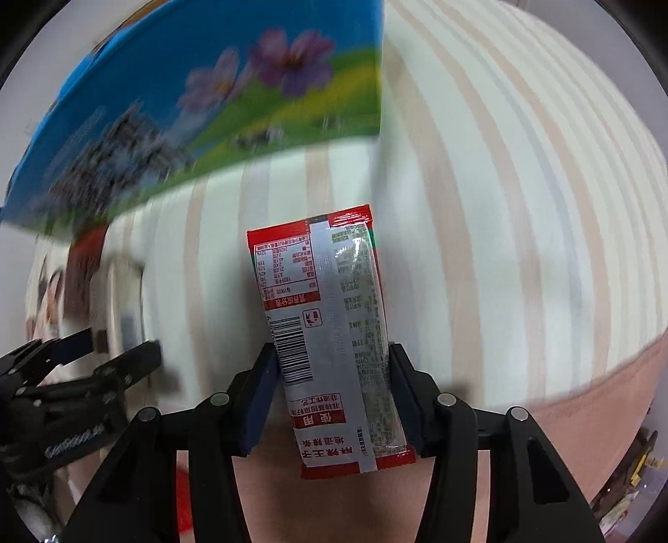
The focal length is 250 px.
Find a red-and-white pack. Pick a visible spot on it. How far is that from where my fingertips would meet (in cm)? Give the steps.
Where the fingertips would meet: at (337, 354), depth ≈ 12.9 cm
Red-and-white pack: at (316, 268), depth ≈ 10.1 cm
Forward = object depth - fingertip depth = 10.1 - 12.9 = -2.8 cm
Right of the fingertips ≈ -0.9 cm
Down from the fingertips ≈ -4.3 cm
Distance = √(forward² + right² + down²) = √((-2.8)² + (-0.9)² + (-4.3)²) = 5.2 cm
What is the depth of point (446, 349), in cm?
11.9
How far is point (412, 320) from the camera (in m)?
0.121
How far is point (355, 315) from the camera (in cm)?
10.0
